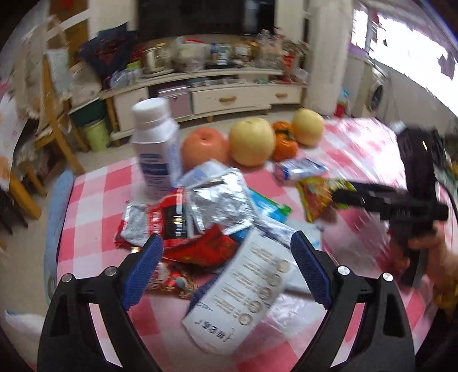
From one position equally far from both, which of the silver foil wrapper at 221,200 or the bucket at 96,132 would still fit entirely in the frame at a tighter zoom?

the silver foil wrapper

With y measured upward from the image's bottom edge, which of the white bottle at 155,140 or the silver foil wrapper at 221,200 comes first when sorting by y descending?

the white bottle

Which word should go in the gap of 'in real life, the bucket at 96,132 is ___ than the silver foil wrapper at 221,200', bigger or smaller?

bigger

